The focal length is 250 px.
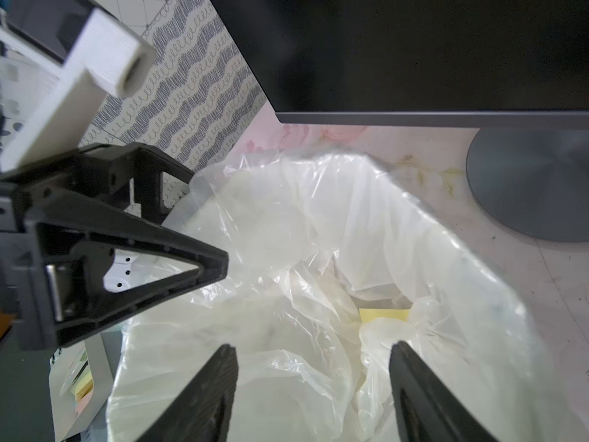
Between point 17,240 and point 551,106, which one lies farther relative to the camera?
point 551,106

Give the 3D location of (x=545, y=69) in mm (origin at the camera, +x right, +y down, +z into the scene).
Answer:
(158, -89, 143)

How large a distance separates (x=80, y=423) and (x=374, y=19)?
0.876 metres

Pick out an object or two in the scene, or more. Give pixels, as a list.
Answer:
- yellow note [383, 314]

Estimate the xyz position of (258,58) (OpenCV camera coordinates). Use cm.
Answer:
(-3.6, -15.3, 25.1)

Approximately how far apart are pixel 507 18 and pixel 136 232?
22.9 centimetres

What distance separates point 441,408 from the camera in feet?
0.212

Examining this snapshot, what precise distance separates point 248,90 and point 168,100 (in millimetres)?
212

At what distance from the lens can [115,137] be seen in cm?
55.9

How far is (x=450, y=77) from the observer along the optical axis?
0.573 feet

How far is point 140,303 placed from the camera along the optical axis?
5.63 inches

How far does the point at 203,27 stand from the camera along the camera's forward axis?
0.555 meters

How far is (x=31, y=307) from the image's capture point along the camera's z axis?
0.390ft

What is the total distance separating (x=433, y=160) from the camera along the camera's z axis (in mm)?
393

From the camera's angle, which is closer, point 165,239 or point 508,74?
point 165,239

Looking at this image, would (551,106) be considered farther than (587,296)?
No

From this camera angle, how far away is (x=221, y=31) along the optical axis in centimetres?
57.8

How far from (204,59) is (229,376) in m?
0.667
